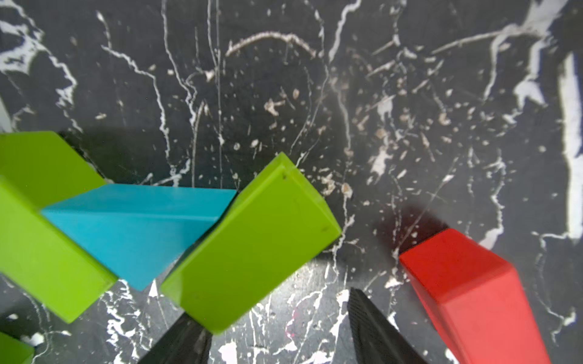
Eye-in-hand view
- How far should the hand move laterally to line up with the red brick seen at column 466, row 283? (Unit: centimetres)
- Right by 6.8 centimetres.
